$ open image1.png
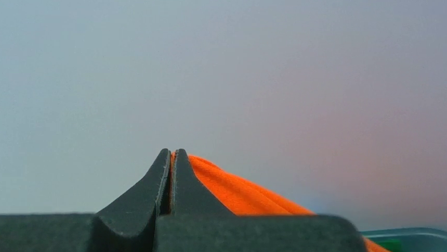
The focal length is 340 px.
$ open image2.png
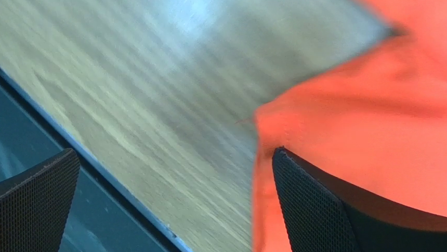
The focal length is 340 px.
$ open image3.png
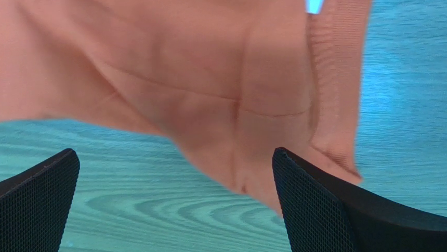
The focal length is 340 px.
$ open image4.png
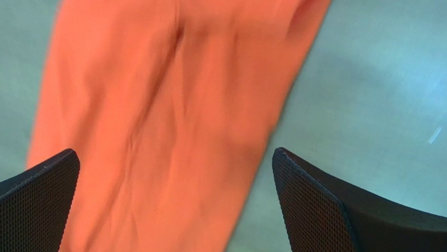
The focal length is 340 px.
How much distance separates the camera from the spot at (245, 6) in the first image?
about 36.2 centimetres
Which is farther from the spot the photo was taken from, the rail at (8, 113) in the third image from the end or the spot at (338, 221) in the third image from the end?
the rail at (8, 113) in the third image from the end
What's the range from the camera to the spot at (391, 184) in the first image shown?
about 52.6 centimetres
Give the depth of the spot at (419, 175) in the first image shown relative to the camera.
about 51.1 centimetres
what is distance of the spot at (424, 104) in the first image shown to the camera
about 43.4 centimetres
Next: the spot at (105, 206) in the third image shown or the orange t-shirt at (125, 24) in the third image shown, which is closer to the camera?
the orange t-shirt at (125, 24) in the third image shown
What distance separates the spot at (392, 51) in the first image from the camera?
about 39.4 centimetres
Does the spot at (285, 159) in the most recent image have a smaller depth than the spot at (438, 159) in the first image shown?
yes
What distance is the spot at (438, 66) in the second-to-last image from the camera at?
about 17.5 centimetres
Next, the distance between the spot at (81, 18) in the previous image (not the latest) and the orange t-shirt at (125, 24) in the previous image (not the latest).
about 2.4 centimetres
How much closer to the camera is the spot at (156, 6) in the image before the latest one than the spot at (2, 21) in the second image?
2.7 centimetres
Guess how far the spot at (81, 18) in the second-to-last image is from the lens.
about 17.1 centimetres
